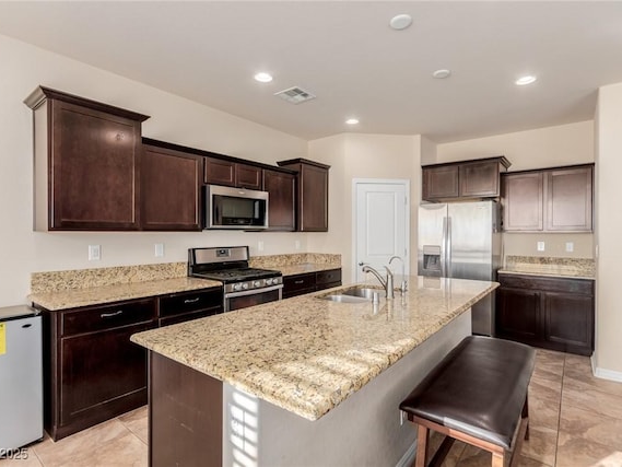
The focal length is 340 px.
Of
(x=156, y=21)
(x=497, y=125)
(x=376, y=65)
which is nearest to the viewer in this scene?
(x=156, y=21)

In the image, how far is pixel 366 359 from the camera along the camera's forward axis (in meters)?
1.19

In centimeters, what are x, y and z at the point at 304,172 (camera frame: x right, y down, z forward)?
(-8, -81, 453)

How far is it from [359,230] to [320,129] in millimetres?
1486

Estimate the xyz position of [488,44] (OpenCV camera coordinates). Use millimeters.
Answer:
(1299, -1385, 2491)

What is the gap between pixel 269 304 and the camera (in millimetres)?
2074

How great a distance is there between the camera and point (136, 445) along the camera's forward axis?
87.7 inches

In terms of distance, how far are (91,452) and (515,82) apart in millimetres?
4363

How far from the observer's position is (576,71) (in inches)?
114

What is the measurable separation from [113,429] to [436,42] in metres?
3.57

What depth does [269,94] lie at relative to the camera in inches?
136

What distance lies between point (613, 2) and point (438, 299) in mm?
2079

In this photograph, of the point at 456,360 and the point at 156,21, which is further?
the point at 156,21

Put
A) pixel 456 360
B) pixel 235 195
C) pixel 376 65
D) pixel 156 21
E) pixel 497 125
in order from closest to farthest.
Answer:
pixel 456 360 → pixel 156 21 → pixel 376 65 → pixel 235 195 → pixel 497 125

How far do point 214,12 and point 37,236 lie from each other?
208cm

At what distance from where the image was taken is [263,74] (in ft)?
9.92

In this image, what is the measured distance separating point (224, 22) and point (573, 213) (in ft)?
13.9

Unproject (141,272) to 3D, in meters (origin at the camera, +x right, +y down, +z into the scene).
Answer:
(-1.57, 0.37, 3.19)

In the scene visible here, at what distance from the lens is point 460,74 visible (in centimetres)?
299

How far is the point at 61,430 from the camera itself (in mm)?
2278

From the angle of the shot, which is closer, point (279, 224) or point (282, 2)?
point (282, 2)

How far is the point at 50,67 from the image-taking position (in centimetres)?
269
